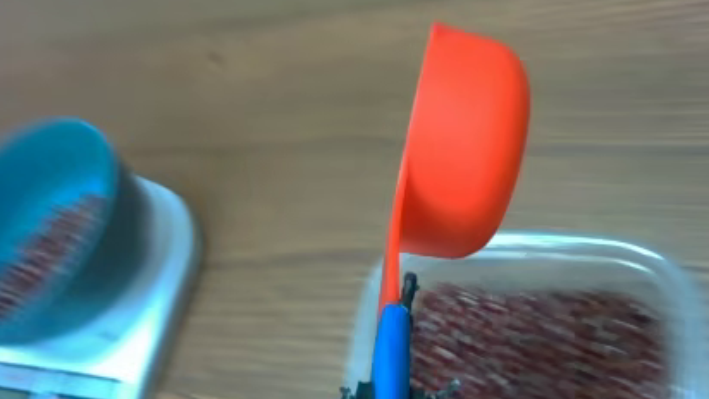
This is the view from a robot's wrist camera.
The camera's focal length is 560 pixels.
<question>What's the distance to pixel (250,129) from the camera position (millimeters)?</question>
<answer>Roughly 516 millimeters.</answer>
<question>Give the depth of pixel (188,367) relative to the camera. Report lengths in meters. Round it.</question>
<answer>0.40 meters or so.</answer>
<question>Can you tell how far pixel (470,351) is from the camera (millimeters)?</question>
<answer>Depth: 293 millimeters.</answer>
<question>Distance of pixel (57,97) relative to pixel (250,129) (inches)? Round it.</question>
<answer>roughly 12 inches</answer>
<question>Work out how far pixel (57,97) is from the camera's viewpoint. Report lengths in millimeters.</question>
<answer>It's roughly 676 millimeters from the lens.</answer>
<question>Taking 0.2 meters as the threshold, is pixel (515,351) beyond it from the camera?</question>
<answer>Yes.</answer>
